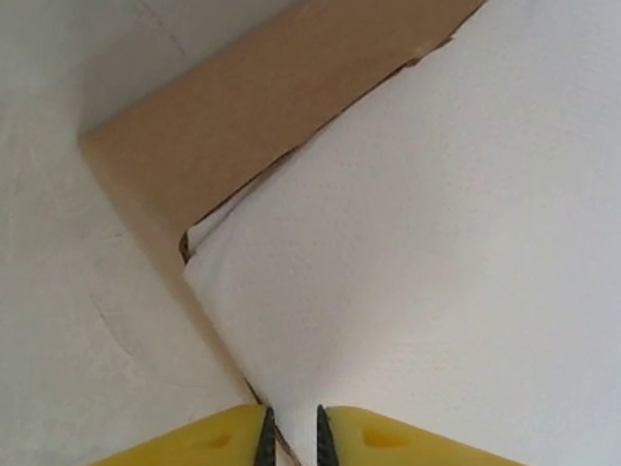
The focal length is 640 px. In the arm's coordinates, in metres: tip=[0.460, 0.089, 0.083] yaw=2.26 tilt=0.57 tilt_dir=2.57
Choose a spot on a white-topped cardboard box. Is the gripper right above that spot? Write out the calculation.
White-topped cardboard box: at (544, 212)
Going straight down, the gripper lands at: (287, 429)
Error right in the image ~ 0.052 m
Error up in the image ~ 0.026 m
Image right, in the arm's axes = (cos(yaw), sin(yaw)) = (cos(2.26), sin(2.26)) = (-0.636, 0.772)
Image up, in the arm's axes = (-sin(yaw), cos(yaw)) = (-0.772, -0.636)
Move = error right * image right + error up * image up = 0.052 * (-0.636, 0.772) + 0.026 * (-0.772, -0.636) = (-0.053, 0.024) m
Goal = tip + move = (0.460, 0.089) + (-0.053, 0.024) = (0.407, 0.113) m
Distance to move = sqrt((-0.053)**2 + 0.024**2) = 0.058 m
Lined up (within 0.02 m)? 0.058 >= 0.02, so no
